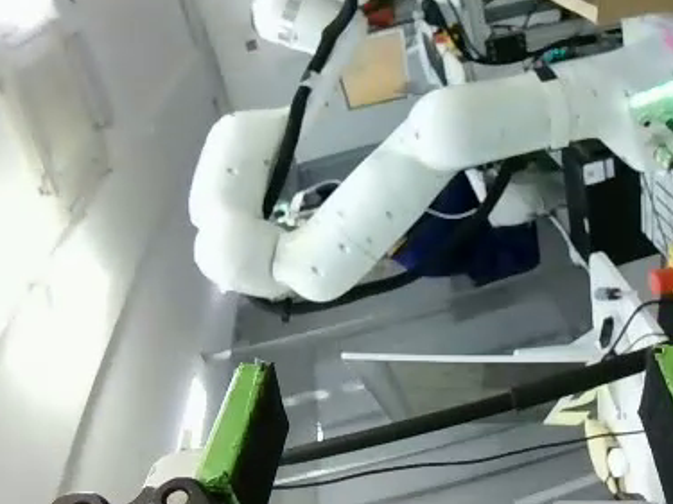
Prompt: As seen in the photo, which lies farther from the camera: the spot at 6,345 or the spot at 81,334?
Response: The spot at 81,334

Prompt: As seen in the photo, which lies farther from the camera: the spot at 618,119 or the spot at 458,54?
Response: The spot at 458,54

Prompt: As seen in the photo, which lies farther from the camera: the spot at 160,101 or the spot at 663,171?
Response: The spot at 160,101

